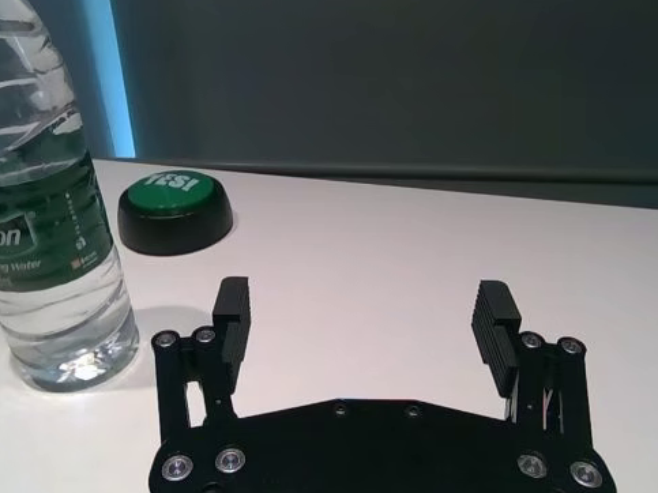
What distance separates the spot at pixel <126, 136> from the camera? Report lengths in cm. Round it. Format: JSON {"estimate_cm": 84}
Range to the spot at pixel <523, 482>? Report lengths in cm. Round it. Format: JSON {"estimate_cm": 10}
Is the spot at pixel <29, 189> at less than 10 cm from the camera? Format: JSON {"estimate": false}
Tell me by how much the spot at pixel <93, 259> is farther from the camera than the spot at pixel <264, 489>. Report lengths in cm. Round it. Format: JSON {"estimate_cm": 16}
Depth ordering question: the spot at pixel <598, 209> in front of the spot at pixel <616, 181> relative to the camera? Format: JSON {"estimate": true}
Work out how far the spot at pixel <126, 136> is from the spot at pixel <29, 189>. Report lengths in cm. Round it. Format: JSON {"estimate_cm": 67}
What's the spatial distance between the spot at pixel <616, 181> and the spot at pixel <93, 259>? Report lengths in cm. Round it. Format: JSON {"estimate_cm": 72}
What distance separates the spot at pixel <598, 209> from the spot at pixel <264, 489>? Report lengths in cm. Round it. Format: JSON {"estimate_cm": 42}
